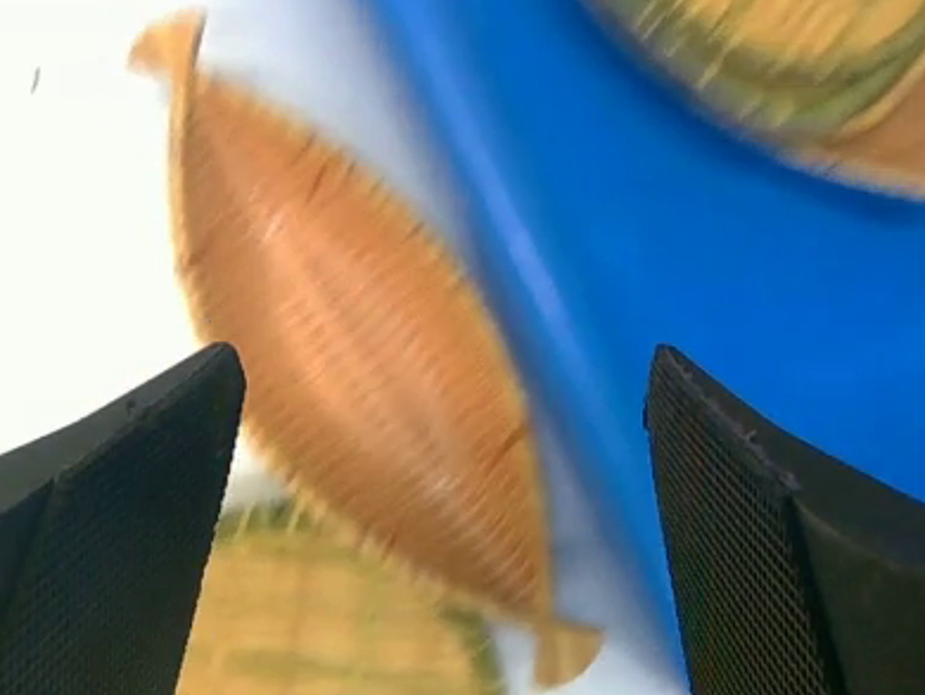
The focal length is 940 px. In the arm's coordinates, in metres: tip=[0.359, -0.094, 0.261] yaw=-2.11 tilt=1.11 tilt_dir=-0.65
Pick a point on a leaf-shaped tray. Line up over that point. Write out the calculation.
Leaf-shaped tray: at (345, 345)
Where the gripper would land: (333, 418)
Offset right in the picture ≈ 0.004 m
Offset up in the picture ≈ 0.030 m
Picture right, in the arm's axes = (cos(yaw), sin(yaw)) = (cos(-2.11), sin(-2.11)) = (-0.513, -0.858)
Picture up, in the arm's axes = (-sin(yaw), cos(yaw)) = (0.858, -0.513)
Move = offset right × picture right + offset up × picture up = 0.004 × (-0.513, -0.858) + 0.030 × (0.858, -0.513) = (0.024, -0.019) m
New position = tip + move = (0.359, -0.094) + (0.024, -0.019) = (0.383, -0.113) m
Length of the move = √(0.024² + (-0.019)²) = 0.031 m
Lined up before the move (within 0.02 m)? 0.031 ≥ 0.02, so no
